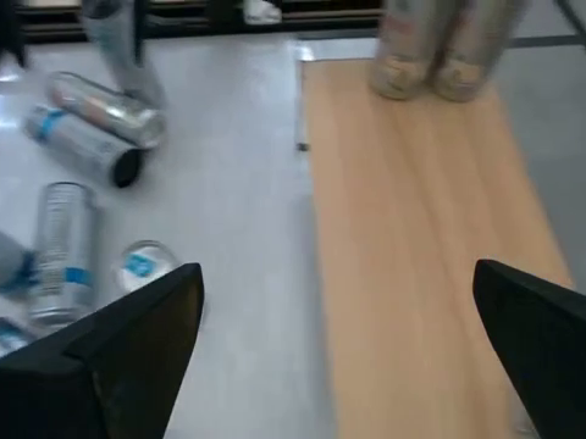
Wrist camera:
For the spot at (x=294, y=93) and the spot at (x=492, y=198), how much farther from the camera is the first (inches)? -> 10
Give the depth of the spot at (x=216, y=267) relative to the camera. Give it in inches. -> 19
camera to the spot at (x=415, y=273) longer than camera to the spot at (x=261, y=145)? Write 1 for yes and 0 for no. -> 0
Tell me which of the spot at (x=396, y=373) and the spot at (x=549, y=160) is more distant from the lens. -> spot at (x=549, y=160)
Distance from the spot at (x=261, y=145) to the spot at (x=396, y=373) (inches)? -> 15
